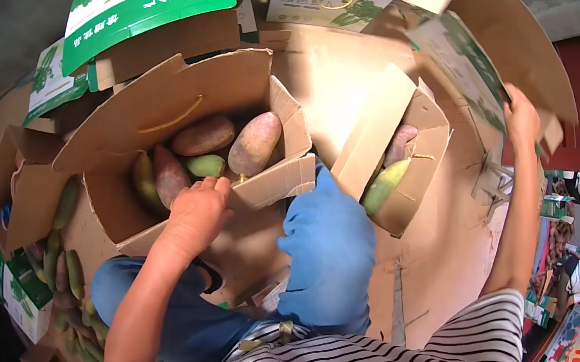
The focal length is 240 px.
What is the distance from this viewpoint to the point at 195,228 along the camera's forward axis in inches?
10.58

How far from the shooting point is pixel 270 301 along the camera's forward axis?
562 millimetres

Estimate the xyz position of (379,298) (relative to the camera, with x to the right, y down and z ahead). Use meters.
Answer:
(0.355, 0.457, 0.813)

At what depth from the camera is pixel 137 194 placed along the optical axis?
0.453 m

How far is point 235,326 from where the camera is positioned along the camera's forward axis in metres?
0.410

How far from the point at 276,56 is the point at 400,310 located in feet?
3.645

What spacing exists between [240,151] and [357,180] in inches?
9.79

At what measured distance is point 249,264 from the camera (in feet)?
2.298

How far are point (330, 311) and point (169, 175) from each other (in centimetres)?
38.1

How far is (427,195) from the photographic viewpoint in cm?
82.3

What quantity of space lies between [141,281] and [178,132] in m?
0.298

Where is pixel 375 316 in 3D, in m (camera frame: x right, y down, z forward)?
(0.350, 0.548, 0.815)

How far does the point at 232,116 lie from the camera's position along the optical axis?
478 mm

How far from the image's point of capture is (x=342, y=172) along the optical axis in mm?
472

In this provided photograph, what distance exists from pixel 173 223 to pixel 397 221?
500 mm

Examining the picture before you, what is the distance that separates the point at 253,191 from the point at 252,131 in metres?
0.139

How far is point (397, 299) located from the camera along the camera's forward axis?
0.835 m

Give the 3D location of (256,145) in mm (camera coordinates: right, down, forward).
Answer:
(-64, -68, 454)
